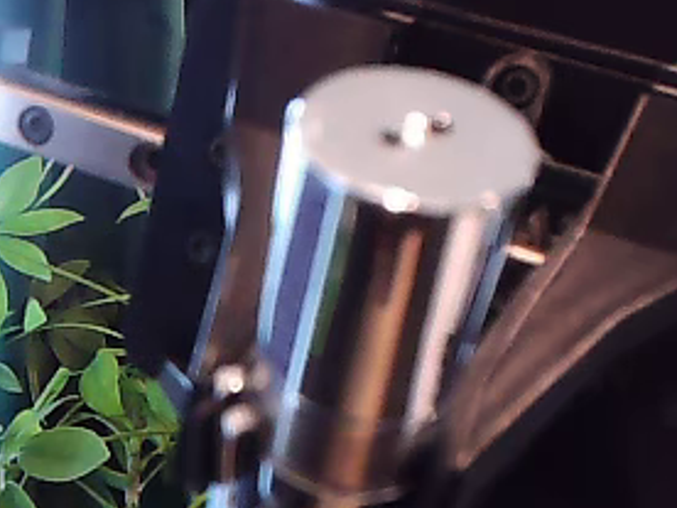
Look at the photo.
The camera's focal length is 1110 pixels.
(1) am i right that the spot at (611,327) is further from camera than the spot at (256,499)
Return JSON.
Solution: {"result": true}
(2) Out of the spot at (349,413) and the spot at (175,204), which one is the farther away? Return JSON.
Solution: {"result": "spot at (175,204)"}
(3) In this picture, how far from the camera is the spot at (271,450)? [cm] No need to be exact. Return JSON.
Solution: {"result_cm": 9}
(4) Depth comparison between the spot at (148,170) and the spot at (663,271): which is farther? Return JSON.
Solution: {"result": "spot at (148,170)"}
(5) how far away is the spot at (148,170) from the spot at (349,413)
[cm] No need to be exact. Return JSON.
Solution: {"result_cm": 10}
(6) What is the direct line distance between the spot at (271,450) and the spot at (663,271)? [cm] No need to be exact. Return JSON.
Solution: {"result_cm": 6}
